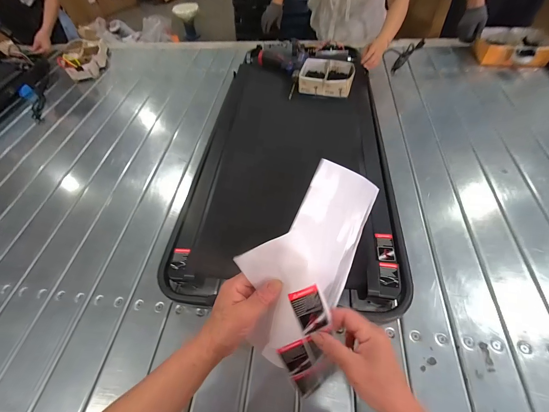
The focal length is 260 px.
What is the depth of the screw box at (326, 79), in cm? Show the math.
Edges: (298, 76), (354, 76)
Real size ≈ 19.4 cm
Size in the image = 354 − 298 = 56 px
Distance from the camera = focal length × real size / size in the image = 260 × 19.4 / 56 = 90.1 cm
